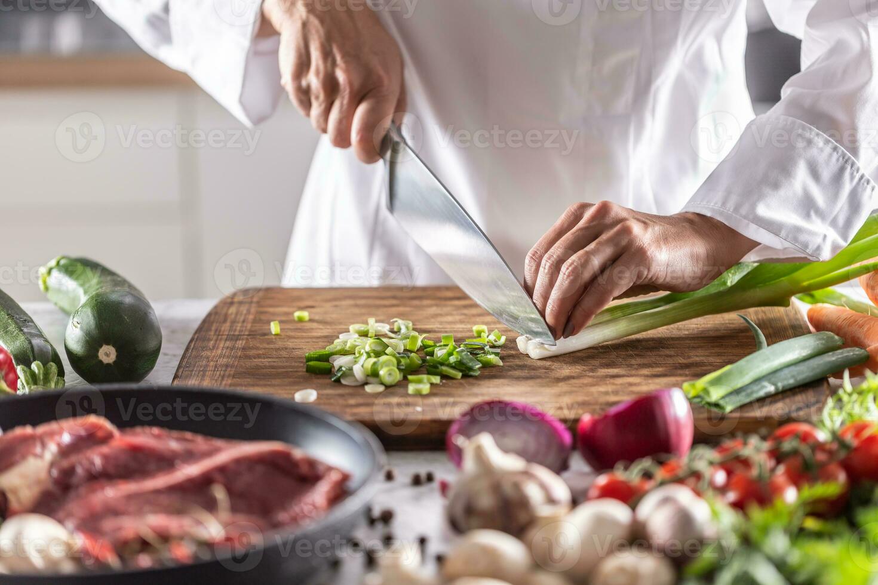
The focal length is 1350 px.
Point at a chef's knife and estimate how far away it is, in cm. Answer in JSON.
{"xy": [456, 240], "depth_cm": 90.5}
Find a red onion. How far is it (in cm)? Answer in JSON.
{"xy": [515, 433], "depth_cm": 69.0}
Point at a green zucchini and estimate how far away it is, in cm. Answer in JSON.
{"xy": [103, 321], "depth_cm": 84.1}
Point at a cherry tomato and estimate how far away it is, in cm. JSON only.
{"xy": [758, 490], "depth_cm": 62.0}
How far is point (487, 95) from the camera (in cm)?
104.0
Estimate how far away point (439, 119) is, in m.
1.068
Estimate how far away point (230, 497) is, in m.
0.627
